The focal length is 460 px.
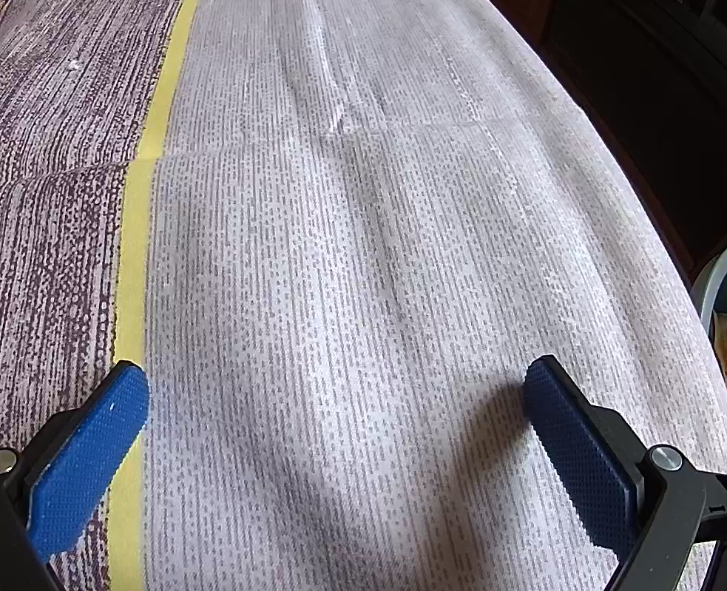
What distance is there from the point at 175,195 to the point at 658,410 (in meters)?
0.168

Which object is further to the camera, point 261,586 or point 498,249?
point 498,249

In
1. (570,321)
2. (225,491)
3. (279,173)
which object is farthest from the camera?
(279,173)

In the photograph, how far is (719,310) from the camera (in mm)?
243

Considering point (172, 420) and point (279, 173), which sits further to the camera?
point (279, 173)

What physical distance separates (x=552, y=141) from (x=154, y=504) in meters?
0.182

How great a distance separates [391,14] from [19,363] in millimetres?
232

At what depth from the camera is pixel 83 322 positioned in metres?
0.120

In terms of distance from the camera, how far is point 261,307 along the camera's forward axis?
0.124 meters

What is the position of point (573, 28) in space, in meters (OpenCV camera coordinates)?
(0.437, -0.520, 0.735)

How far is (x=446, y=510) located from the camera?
102mm

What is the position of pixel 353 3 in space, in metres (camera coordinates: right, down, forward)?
(-0.003, -0.159, 0.214)

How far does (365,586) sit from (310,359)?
60 millimetres

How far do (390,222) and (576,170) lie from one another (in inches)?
3.07

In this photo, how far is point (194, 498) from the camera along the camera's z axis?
0.327ft

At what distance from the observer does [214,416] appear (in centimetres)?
11.0

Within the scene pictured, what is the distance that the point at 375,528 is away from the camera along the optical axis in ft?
0.322

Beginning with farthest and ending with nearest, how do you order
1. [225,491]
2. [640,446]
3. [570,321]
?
[570,321] > [225,491] > [640,446]

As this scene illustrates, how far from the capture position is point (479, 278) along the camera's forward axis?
13.3 cm

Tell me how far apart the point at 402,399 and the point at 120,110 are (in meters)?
0.164

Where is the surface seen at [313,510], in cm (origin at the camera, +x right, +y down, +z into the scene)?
(-1.1, 5.2, 10.0)

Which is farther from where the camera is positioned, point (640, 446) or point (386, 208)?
point (386, 208)

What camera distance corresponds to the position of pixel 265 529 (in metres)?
0.098
